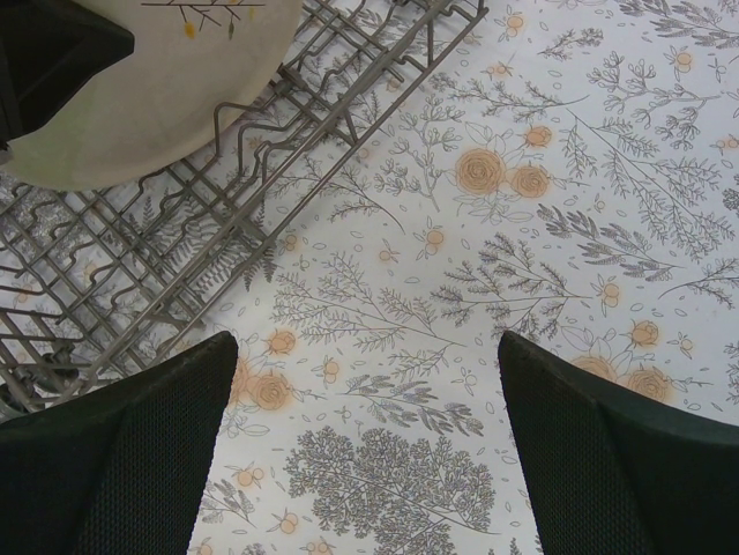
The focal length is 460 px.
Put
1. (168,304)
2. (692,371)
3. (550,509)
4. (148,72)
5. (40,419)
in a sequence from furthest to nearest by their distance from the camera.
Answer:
1. (168,304)
2. (692,371)
3. (148,72)
4. (550,509)
5. (40,419)

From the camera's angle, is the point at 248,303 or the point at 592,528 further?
the point at 248,303

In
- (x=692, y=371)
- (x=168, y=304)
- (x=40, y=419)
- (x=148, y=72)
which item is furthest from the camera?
(x=168, y=304)

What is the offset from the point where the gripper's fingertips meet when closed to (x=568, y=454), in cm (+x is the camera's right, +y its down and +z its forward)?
(4.3, 1.7, -5.4)

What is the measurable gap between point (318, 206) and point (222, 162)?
0.094 meters

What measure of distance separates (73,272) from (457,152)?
34.2cm

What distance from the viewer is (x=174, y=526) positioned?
0.103m

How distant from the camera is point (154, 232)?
15.15 inches

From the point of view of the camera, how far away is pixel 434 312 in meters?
0.351

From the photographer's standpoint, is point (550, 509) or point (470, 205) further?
point (470, 205)

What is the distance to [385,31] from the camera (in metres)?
0.395

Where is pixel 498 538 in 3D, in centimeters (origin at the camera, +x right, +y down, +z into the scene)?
(9.1, 18.1, 31.9)

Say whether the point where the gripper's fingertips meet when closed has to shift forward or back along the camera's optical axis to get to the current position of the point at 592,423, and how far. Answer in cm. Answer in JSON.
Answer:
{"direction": "back", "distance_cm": 6.5}

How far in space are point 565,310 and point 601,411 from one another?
27.9cm

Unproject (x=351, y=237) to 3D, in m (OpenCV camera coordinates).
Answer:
(-0.015, -0.036, 0.368)

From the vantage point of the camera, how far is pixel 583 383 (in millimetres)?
98

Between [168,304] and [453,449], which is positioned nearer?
[453,449]

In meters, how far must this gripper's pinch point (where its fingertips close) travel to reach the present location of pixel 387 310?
0.207

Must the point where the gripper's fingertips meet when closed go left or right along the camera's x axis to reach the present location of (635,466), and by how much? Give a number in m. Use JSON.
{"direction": "right", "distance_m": 0.043}

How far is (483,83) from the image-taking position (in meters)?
0.379

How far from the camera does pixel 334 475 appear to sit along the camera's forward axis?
338 millimetres

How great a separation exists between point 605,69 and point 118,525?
43.4cm

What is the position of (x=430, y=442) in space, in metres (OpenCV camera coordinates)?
(0.045, 0.118, 0.335)

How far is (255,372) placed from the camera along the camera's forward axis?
358 millimetres

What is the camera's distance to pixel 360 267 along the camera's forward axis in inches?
14.30

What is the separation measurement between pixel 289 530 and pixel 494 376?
0.627 ft

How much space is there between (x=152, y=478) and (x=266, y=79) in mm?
332
